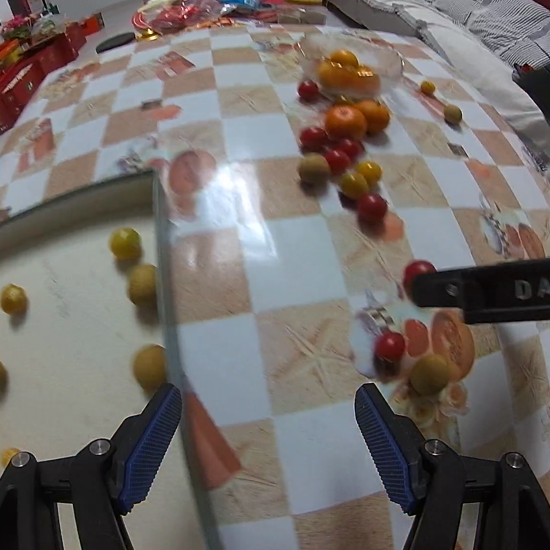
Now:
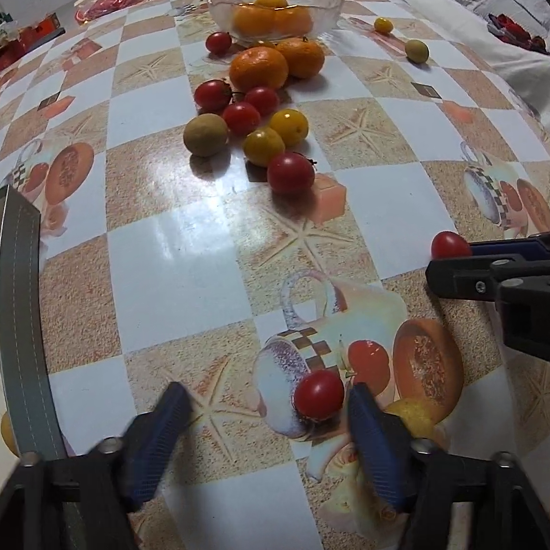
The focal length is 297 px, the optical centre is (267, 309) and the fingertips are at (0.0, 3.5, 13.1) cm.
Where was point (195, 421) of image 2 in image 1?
[307, 363]
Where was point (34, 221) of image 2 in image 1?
[164, 204]
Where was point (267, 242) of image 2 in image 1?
[355, 249]
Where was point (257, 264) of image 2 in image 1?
[349, 263]
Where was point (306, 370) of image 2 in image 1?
[379, 333]
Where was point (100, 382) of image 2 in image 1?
[232, 332]
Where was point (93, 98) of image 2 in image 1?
[201, 113]
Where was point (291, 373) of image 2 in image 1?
[370, 334]
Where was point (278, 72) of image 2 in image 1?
[360, 129]
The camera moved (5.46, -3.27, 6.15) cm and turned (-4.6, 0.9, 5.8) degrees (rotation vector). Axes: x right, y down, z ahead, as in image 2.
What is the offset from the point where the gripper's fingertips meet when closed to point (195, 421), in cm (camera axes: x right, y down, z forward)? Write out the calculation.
In image 1: (307, 363)
Lens distortion: small
With the camera's turn undone = (307, 363) rotated by (4.6, -0.9, -5.8) degrees = (306, 335)
Shift in x = 306 - 195 = 111 px
Pixels from centre = 306 - 267 = 39 px
Depth = (focal length · move right - pixels from centre · move ahead) / shift = (297 · 5.46 - 39 · 6.15) / 111 = (1621.62 - 239.85) / 111 = 1381.77 / 111 = 12.4 cm
Right of the camera ≈ -3.3 cm
Down from the camera ≈ 5.0 cm
From the fingertips = (right, down, depth) - fingertips = (-3.3, 5.0, 12.4) - (0.0, 3.5, 13.1) = (-3.3, 1.5, -0.7) cm
Is that point where the fingertips would close? maybe
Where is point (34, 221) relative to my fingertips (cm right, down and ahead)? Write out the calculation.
In image 1: (164, 204)
Lens distortion: too large to triangulate
Depth ≈ 13.4 cm
Right of the camera ≈ -14.2 cm
Down from the camera ≈ -5.4 cm
From the fingertips = (right, down, depth) - fingertips = (-14.2, -5.4, 13.4) - (0.0, 3.5, 13.1) = (-14.2, -8.9, 0.3) cm
Is that point where the fingertips would close? no
